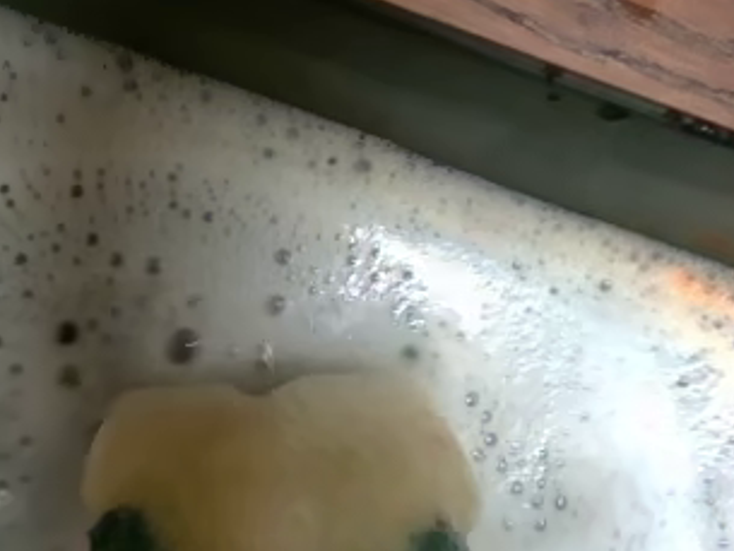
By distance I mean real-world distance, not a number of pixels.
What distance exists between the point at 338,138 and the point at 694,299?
4.6cm

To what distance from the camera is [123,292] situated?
87 mm

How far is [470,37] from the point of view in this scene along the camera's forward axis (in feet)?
0.345

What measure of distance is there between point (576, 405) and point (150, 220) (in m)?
0.054

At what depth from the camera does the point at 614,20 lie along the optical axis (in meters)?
0.107

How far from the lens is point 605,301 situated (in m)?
0.095

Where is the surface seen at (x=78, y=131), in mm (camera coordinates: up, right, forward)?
(16, -32, 84)

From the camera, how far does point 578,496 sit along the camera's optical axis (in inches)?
3.77

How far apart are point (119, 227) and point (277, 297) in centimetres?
2.0

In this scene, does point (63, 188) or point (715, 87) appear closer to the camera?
point (63, 188)

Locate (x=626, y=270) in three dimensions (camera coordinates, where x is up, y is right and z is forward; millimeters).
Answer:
(1, 30, 95)

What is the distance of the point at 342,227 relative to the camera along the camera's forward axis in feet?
0.295

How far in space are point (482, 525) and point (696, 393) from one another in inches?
1.17

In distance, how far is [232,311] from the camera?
8.9 centimetres

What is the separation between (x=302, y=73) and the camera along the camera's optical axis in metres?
0.086

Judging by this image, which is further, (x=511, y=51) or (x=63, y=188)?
(x=511, y=51)

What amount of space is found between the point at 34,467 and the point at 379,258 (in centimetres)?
4.6

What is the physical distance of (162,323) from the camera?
8.8 cm

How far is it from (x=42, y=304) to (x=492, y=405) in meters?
0.053

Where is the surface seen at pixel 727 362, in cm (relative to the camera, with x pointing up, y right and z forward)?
(-1.0, 4.2, 9.7)

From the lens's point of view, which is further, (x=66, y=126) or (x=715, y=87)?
(x=715, y=87)
